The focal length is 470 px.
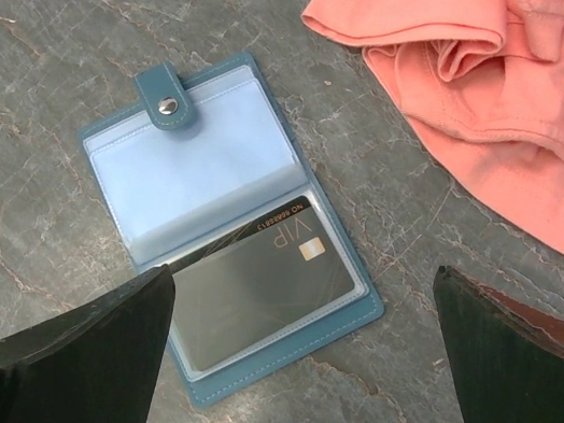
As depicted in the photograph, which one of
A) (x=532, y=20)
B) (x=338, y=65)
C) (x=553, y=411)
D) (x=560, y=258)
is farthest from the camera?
(x=338, y=65)

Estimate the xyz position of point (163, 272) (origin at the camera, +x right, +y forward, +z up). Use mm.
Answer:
(-35, 141, -18)

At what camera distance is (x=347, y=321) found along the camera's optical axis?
22.3 cm

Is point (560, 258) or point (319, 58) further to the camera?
point (319, 58)

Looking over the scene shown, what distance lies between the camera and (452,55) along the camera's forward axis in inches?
8.90

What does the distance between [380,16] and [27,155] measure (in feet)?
0.659

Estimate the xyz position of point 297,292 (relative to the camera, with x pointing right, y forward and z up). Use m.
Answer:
(0.008, 0.225, -0.039)

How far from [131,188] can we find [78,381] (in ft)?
0.524

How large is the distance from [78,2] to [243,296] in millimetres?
195

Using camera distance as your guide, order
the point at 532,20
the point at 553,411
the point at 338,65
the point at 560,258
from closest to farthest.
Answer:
the point at 553,411 → the point at 532,20 → the point at 560,258 → the point at 338,65

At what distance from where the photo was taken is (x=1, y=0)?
27.9cm

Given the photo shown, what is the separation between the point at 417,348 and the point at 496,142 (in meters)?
0.109

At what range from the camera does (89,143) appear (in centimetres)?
24.5

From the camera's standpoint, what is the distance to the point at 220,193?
0.235m

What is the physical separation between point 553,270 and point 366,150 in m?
0.114

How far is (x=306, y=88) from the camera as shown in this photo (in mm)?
256

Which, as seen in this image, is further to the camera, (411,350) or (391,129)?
(391,129)

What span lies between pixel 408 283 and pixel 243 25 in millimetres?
168

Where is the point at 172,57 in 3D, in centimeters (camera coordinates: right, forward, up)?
(-6.0, 26.4, 8.6)

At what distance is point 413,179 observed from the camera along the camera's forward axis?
24.2cm

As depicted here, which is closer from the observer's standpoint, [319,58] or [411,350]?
[411,350]

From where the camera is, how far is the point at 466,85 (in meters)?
0.235

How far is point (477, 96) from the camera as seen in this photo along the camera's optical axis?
0.760 ft
